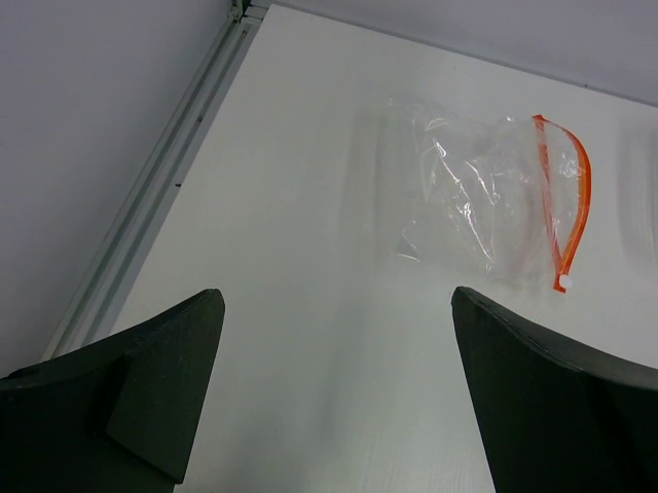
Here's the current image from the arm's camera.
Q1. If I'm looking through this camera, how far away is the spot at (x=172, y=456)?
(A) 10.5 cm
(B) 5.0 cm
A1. A

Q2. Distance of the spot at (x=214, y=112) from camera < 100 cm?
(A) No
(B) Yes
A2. B

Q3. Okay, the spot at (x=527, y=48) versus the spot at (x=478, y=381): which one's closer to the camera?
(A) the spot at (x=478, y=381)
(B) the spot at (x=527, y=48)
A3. A

